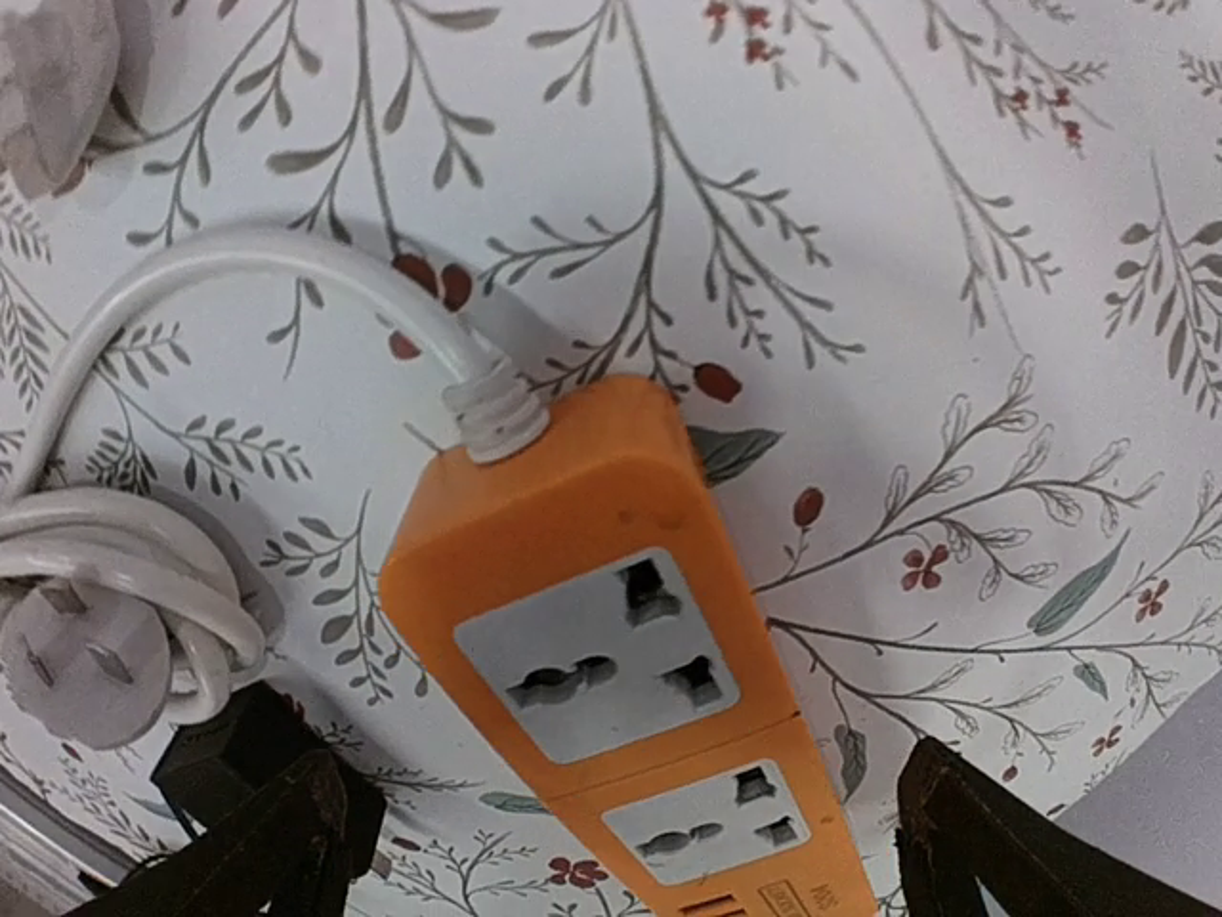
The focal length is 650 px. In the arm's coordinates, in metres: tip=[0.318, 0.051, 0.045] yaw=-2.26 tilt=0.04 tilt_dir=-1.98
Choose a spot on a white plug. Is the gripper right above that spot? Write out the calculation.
White plug: at (83, 644)
Where the gripper would land: (619, 756)
Gap right in the image ≈ -0.099 m
Gap up in the image ≈ 0.019 m
Image right, in the arm's axes = (cos(yaw), sin(yaw)) = (cos(-2.26), sin(-2.26)) = (-0.636, -0.772)
Image up, in the arm's axes = (-sin(yaw), cos(yaw)) = (0.772, -0.636)
Move = gap right × image right + gap up × image up = -0.099 × (-0.636, -0.772) + 0.019 × (0.772, -0.636) = (0.078, 0.064) m
New position = tip + move = (0.318, 0.051) + (0.078, 0.064) = (0.396, 0.115) m
Distance to move = √(0.078² + 0.064²) = 0.101 m
Lined up (within 0.02 m)? 0.101 ≥ 0.02, so no
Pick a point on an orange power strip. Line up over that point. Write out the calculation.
Orange power strip: at (566, 587)
Where the gripper would land: (619, 756)
Gap right in the image ≈ -0.006 m
Gap up in the image ≈ 0.035 m
Image right, in the arm's axes = (cos(yaw), sin(yaw)) = (cos(-2.26), sin(-2.26)) = (-0.636, -0.772)
Image up, in the arm's axes = (-sin(yaw), cos(yaw)) = (0.772, -0.636)
Move = gap right × image right + gap up × image up = -0.006 × (-0.636, -0.772) + 0.035 × (0.772, -0.636) = (0.031, -0.018) m
New position = tip + move = (0.318, 0.051) + (0.031, -0.018) = (0.349, 0.033) m
Distance to move = √(0.031² + (-0.018)²) = 0.036 m
Already lined up (within 0.02 m)? 0.036 ≥ 0.02, so no
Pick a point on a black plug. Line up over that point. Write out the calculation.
Black plug: at (218, 763)
Where the gripper would land: (619, 756)
Gap right in the image ≈ -0.085 m
Gap up in the image ≈ -0.018 m
Image right, in the arm's axes = (cos(yaw), sin(yaw)) = (cos(-2.26), sin(-2.26)) = (-0.636, -0.772)
Image up, in the arm's axes = (-sin(yaw), cos(yaw)) = (0.772, -0.636)
Move = gap right × image right + gap up × image up = -0.085 × (-0.636, -0.772) + (-0.018) × (0.772, -0.636) = (0.040, 0.077) m
New position = tip + move = (0.318, 0.051) + (0.040, 0.077) = (0.358, 0.128) m
Distance to move = √(0.040² + 0.077²) = 0.087 m
Already lined up (within 0.02 m)? 0.087 ≥ 0.02, so no
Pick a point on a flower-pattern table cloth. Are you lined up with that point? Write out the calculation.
Flower-pattern table cloth: at (905, 237)
Where the gripper would land: (619, 756)
Gap right in the image ≈ 0.052 m
Gap up in the image ≈ 0.078 m
Image right, in the arm's axes = (cos(yaw), sin(yaw)) = (cos(-2.26), sin(-2.26)) = (-0.636, -0.772)
Image up, in the arm's axes = (-sin(yaw), cos(yaw)) = (0.772, -0.636)
Move = gap right × image right + gap up × image up = 0.052 × (-0.636, -0.772) + 0.078 × (0.772, -0.636) = (0.027, -0.090) m
New position = tip + move = (0.318, 0.051) + (0.027, -0.090) = (0.345, -0.039) m
Distance to move = √(0.027² + (-0.090)²) = 0.094 m
Lined up (within 0.02 m)? 0.094 ≥ 0.02, so no
